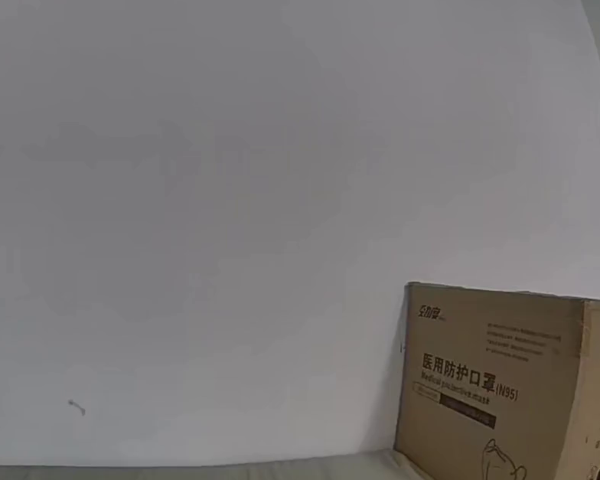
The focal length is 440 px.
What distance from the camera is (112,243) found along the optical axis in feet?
3.21

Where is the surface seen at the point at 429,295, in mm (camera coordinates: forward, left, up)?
(1198, -365, -138)

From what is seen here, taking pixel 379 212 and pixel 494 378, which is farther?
pixel 379 212

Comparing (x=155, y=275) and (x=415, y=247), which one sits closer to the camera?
(x=155, y=275)

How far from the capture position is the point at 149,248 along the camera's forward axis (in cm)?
101.0

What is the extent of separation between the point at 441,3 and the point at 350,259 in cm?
102.3

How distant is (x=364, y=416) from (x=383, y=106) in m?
0.90

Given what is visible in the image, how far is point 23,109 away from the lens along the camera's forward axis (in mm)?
917

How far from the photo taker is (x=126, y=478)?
86.4 cm

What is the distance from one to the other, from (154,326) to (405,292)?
72.4 centimetres

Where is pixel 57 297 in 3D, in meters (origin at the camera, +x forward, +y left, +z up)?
(0.915, 0.571, -0.126)

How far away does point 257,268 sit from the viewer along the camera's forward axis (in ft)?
3.65

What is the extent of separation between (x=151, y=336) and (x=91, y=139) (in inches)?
20.35

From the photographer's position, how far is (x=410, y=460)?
3.745 feet

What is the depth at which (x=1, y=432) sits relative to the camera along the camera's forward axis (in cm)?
82.3

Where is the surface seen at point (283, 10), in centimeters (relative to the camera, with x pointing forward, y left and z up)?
(120.7, 0.4, 67.6)

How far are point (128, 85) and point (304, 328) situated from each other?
2.561 ft

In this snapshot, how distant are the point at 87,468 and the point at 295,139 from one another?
102.3cm

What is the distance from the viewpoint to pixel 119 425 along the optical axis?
94.4cm

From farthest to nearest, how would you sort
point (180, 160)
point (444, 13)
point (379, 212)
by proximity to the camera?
1. point (444, 13)
2. point (379, 212)
3. point (180, 160)

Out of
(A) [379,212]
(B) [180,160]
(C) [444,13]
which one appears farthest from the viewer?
(C) [444,13]

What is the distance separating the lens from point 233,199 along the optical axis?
1.10m

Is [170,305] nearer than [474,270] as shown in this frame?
Yes
